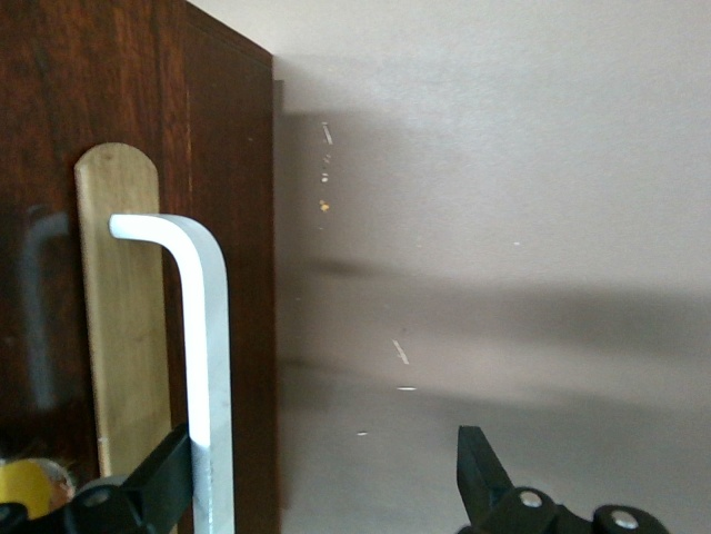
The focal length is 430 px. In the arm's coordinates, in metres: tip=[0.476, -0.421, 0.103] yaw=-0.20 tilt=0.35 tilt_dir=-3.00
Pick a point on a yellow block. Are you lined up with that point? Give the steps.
Yellow block: at (26, 485)
Spot straight below the gripper: (399, 338)
Gap right in the image ≈ -0.069 m
Gap up in the image ≈ 0.010 m (measured parallel to the ground, though from here the point appears below the landing spot)
Image right, in the arm's axes = (cos(yaw), sin(yaw)) = (cos(-0.20), sin(-0.20)) = (0.980, -0.199)
Image up, in the arm's axes = (-sin(yaw), cos(yaw)) = (0.199, 0.980)
Move = gap right × image right + gap up × image up = -0.069 × (0.980, -0.199) + 0.010 × (0.199, 0.980) = (-0.066, 0.024) m
New position = tip + move = (0.476, -0.421) + (-0.066, 0.024) = (0.410, -0.397) m
Length of the move = √((-0.066)² + 0.024²) = 0.070 m
Lined up (within 0.02 m)? 0.070 ≥ 0.02, so no
